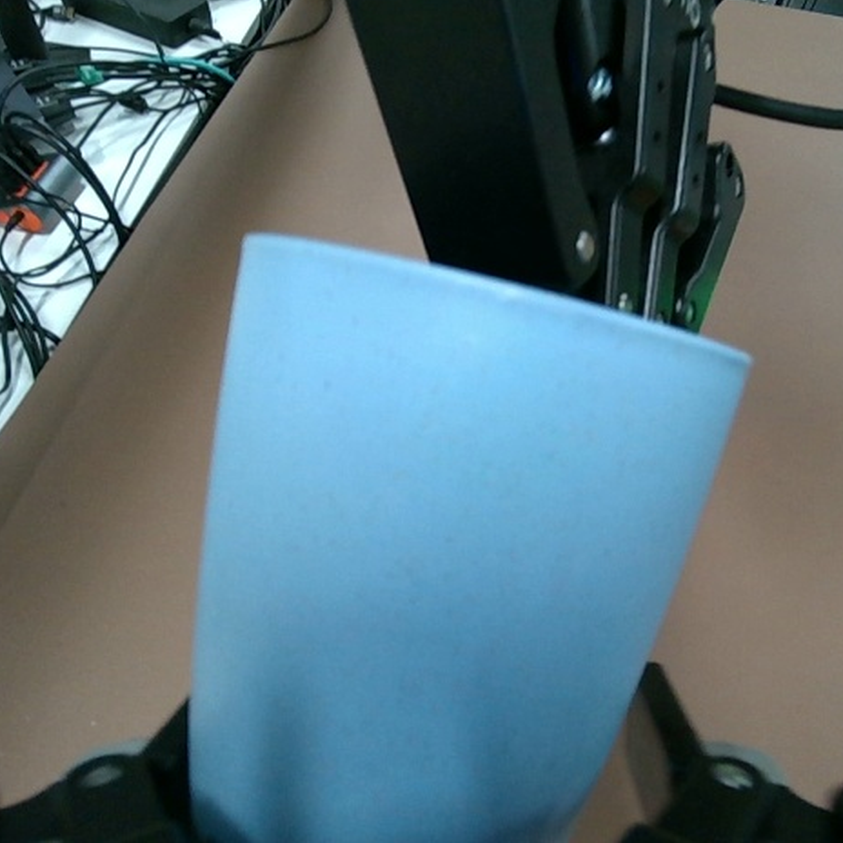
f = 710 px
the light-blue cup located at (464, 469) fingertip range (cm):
9.9
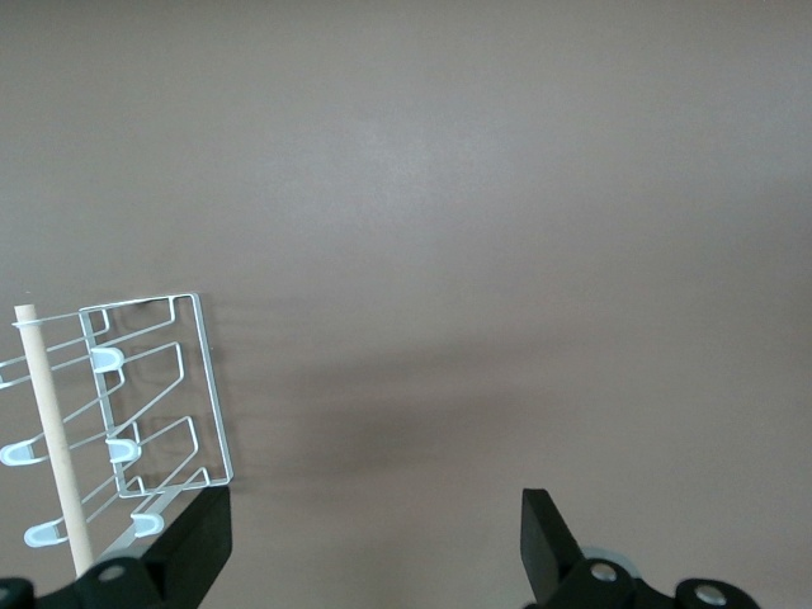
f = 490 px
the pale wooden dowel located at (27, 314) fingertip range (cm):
34.4
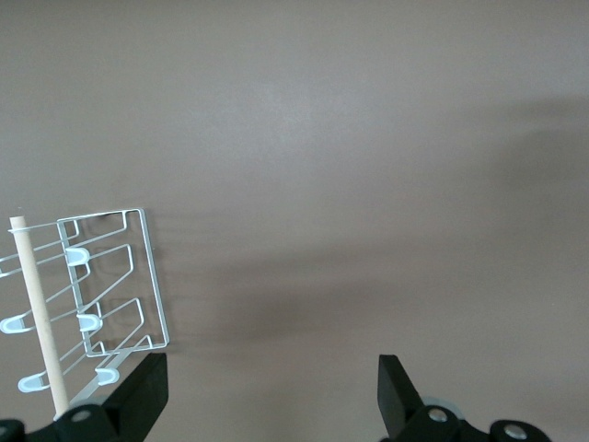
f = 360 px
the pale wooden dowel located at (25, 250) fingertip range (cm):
33.2
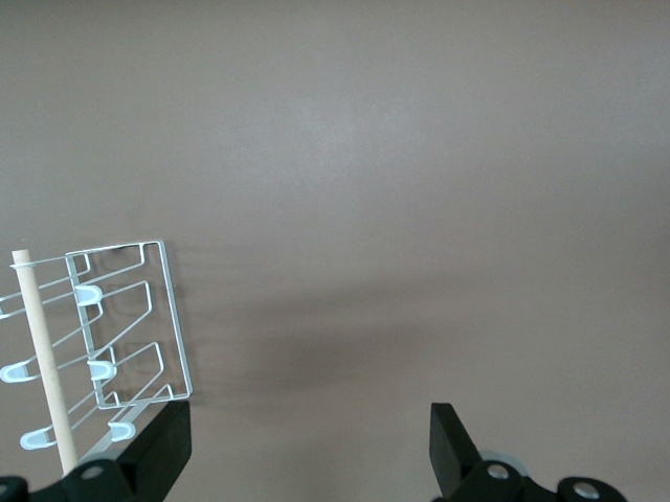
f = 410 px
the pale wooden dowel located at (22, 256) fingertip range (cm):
34.5
